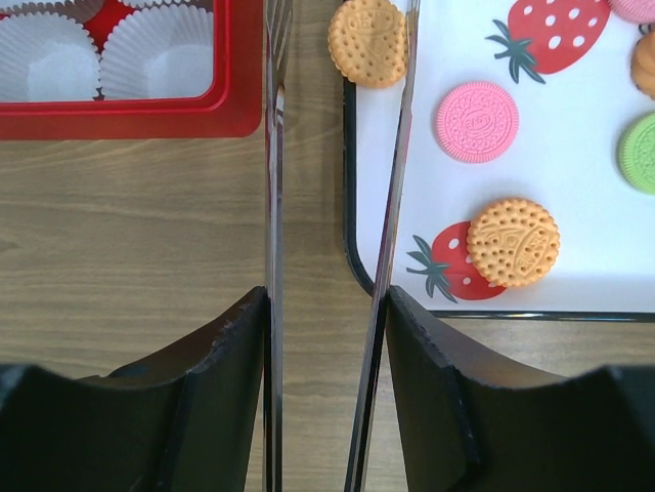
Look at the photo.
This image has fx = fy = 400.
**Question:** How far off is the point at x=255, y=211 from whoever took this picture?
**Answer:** 24.4cm

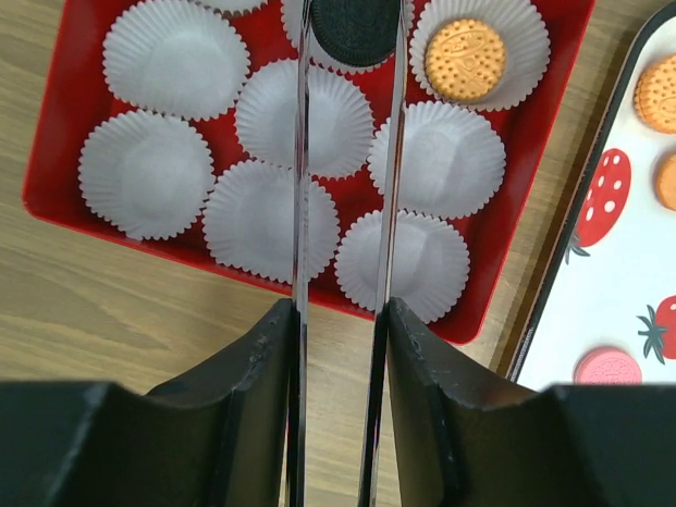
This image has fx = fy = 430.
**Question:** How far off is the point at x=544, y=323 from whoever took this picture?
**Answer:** 28.4cm

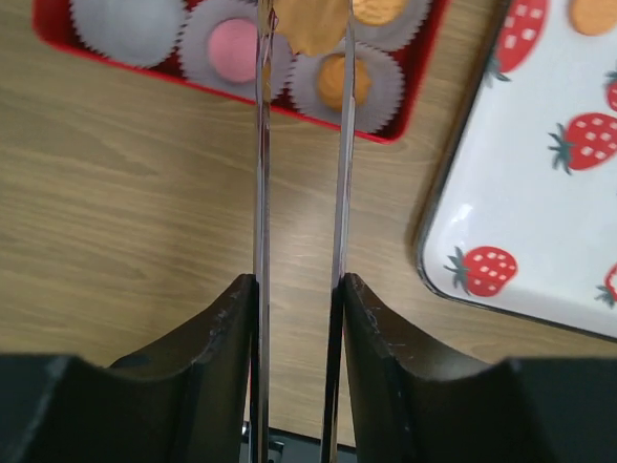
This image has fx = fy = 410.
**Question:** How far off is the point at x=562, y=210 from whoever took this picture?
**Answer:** 35.2cm

